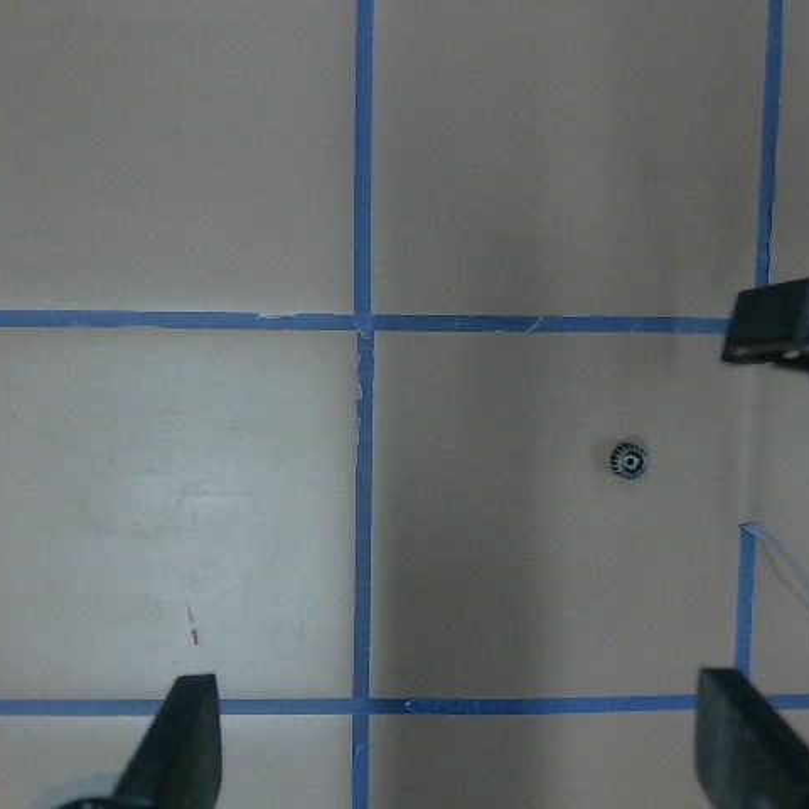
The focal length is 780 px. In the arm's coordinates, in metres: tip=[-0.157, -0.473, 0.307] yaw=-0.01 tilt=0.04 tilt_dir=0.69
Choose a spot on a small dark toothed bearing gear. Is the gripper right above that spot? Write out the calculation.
Small dark toothed bearing gear: at (629, 462)
Spot straight below the gripper: (396, 460)
Error right in the picture ≈ 0.143 m
Error up in the picture ≈ -0.004 m
Picture right, in the arm's axes = (cos(yaw), sin(yaw)) = (cos(-0.01), sin(-0.01)) = (1.000, -0.010)
Picture up, in the arm's axes = (-sin(yaw), cos(yaw)) = (0.010, 1.000)
Move = error right × picture right + error up × picture up = 0.143 × (1.000, -0.010) + (-0.004) × (0.010, 1.000) = (0.143, -0.005) m
New position = tip + move = (-0.157, -0.473) + (0.143, -0.005) = (-0.014, -0.478) m
Distance to move = √(0.143² + (-0.005)²) = 0.143 m
Lined up (within 0.02 m)? 0.143 ≥ 0.02, so no
